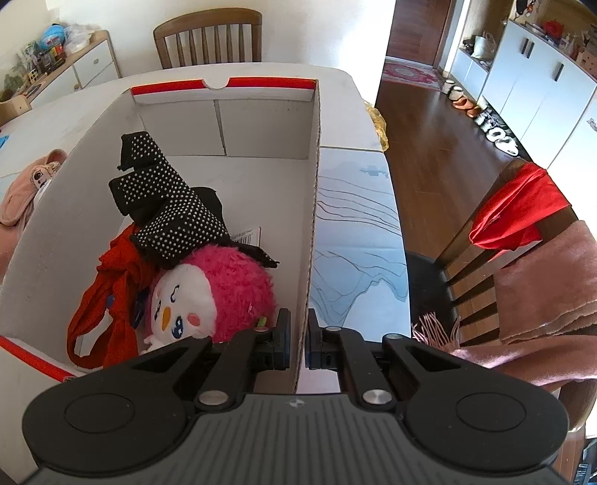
Query: Find the distance between the spot at pixel x=518, y=213 and the camera. Answer in a sentence.
Result: I'd estimate 35.2 cm.
Query: Give me the range from the camera to the spot at pixel x=481, y=186. Tell me briefly.
Result: Around 138.4 cm.
Query: Camera-to-spot at pixel x=403, y=77 range? Tell me briefly.
Result: Estimated at 204.1 cm.
